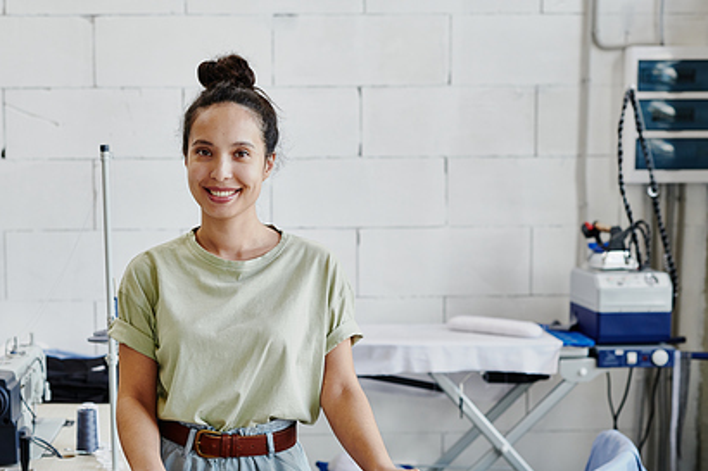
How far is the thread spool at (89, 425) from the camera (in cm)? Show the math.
Edges: (87, 403), (87, 454)
Actual span ≈ 12.9 cm
Span in pixels = 454 - 403 = 51 px
Focal length ≈ 820 px
Depth = focal length * actual span / span in pixels = 820 * 12.9 / 51 = 207.4 cm
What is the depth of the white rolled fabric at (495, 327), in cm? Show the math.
Edges: (447, 321), (544, 331)
Actual span ≈ 34.9 cm
Span in pixels = sqrt((544 - 447)^2 + (331 - 321)^2) = 98 px
Depth = focal length * actual span / span in pixels = 820 * 34.9 / 98 = 292.0 cm
